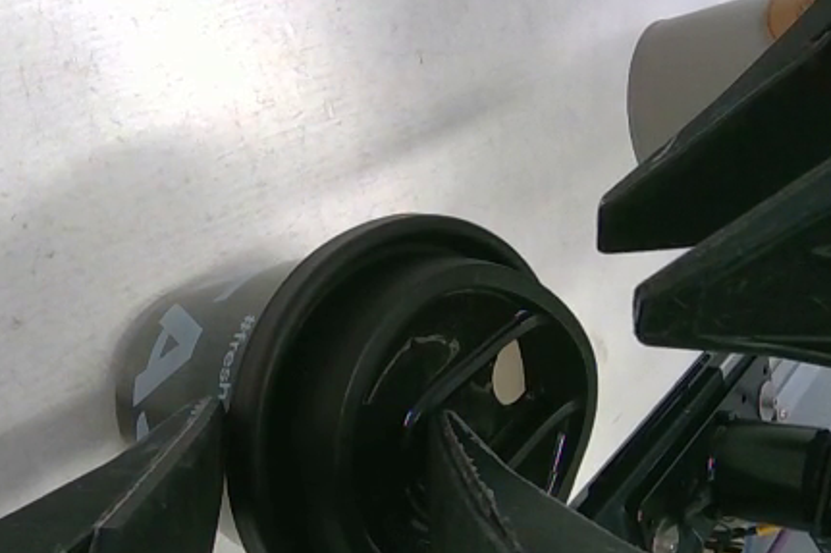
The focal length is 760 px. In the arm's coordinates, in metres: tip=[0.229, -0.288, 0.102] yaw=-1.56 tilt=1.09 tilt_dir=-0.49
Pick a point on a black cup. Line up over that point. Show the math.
Black cup: pixel (332, 351)
Spot straight below the gripper: (321, 423)
Offset right in the image ≈ -0.005 m
Offset up in the image ≈ 0.015 m
Image right, in the arm's axes = (cos(yaw), sin(yaw)) = (cos(-1.56), sin(-1.56)) = (0.011, -1.000)
Image up, in the arm's axes = (-sin(yaw), cos(yaw)) = (1.000, 0.011)
Move = offset right * image right + offset up * image up = -0.005 * (0.011, -1.000) + 0.015 * (1.000, 0.011) = (0.015, 0.005) m
Goal = tip + move = (0.229, -0.288) + (0.015, 0.005) = (0.244, -0.283) m
Distance to move = sqrt(0.015^2 + 0.005^2) = 0.016 m
Already lined up (within 0.02 m)? 0.016 < 0.02, so yes
